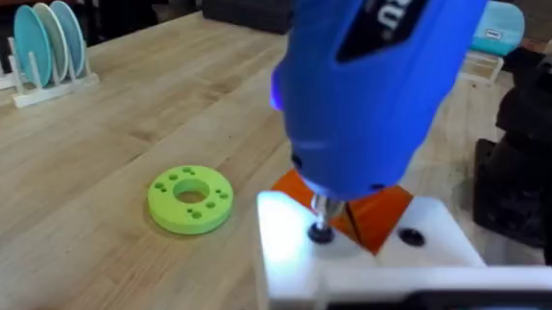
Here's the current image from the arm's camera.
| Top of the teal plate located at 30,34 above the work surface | 10.6 cm |
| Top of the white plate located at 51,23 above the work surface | 11.6 cm |
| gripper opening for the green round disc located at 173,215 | 8.6 cm |
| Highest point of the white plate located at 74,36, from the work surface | 11.6 cm |
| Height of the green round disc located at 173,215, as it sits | 2.0 cm |
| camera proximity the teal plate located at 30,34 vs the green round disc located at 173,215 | the green round disc |
